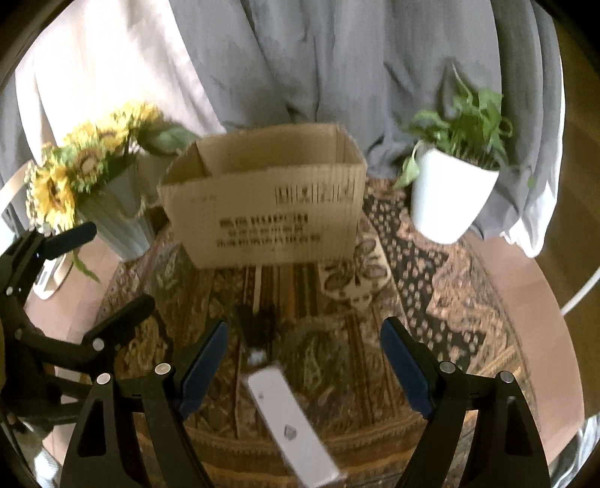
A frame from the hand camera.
How far is the spot at column 387, row 112 from where the picture was taken?

14.1 inches

Find the distance between the spot at column 213, row 445 and the camera.

6.6 inches

So how far away from us is the spot at column 207, row 301 in this picture?

11.5 inches

Depth to the spot at column 333, row 137, please.

12.6 inches

Depth of the spot at column 357, row 317 from the viewer?

10.6 inches

How far away from the viewer does the spot at column 386, row 340 sit?

4.0 inches

What's the 3D distance the spot at column 213, row 445 to the spot at column 207, row 301?

7.4 inches

How far is the spot at column 333, row 137 located from the spot at column 158, row 174?

14.4 inches

